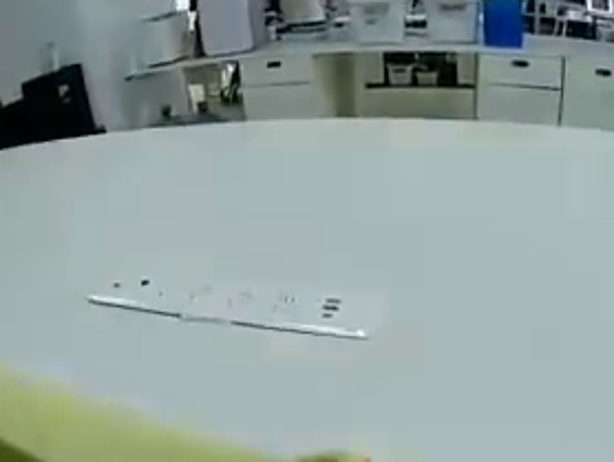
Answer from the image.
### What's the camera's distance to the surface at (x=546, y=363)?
I'd say 29.8 cm.

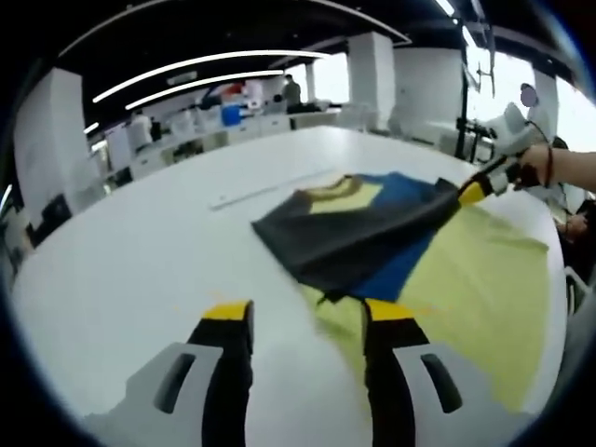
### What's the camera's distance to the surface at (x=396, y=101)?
I'd say 352.5 cm.

